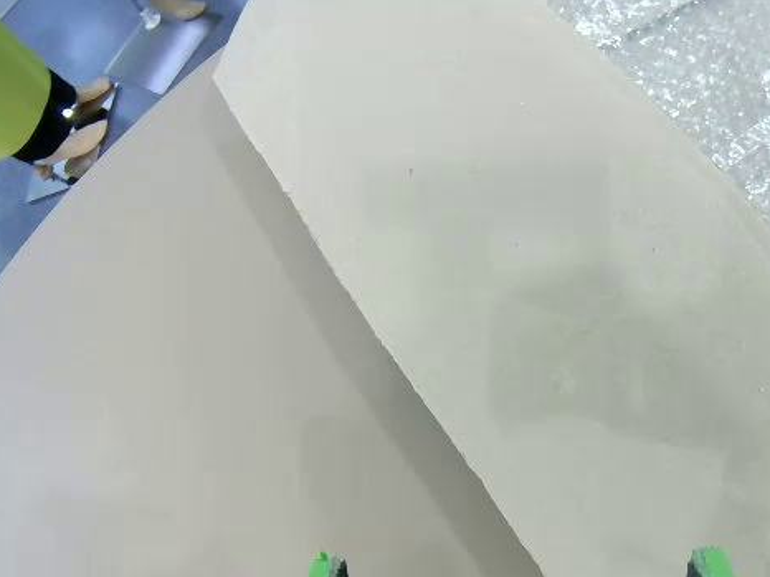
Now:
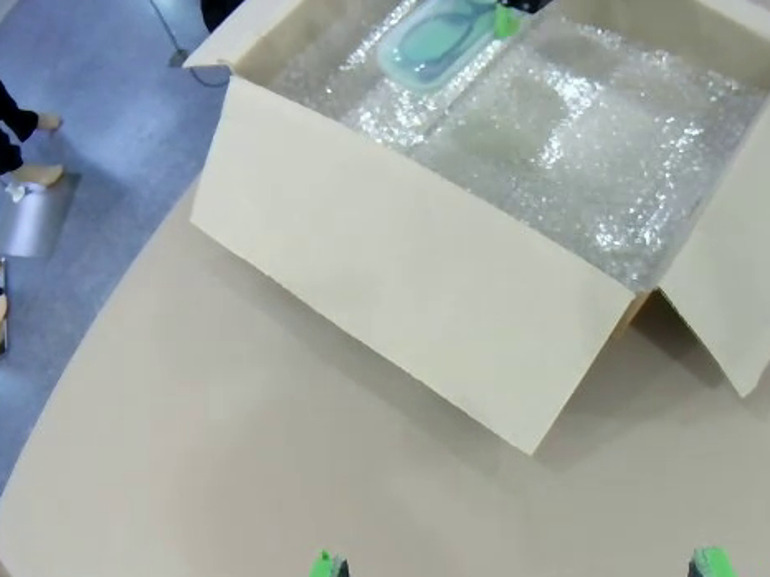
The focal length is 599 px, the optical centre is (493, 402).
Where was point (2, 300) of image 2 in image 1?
[103, 125]
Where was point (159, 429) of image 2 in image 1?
[89, 375]
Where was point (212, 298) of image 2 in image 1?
[209, 202]
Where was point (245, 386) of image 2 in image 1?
[210, 358]
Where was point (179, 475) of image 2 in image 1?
[96, 453]
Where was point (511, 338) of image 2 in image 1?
[676, 487]
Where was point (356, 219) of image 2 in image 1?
[445, 133]
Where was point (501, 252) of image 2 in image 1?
[727, 310]
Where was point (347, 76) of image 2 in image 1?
out of view
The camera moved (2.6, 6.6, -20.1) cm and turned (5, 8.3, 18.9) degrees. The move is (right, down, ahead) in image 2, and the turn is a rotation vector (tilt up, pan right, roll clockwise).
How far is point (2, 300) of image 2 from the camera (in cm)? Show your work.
Same point in image 1: (103, 125)
Lens distortion: too large to triangulate
Estimated depth ~ 142.6 cm
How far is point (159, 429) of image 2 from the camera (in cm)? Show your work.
Same point in image 1: (89, 375)
Lens distortion: too large to triangulate
Estimated depth ~ 44.4 cm
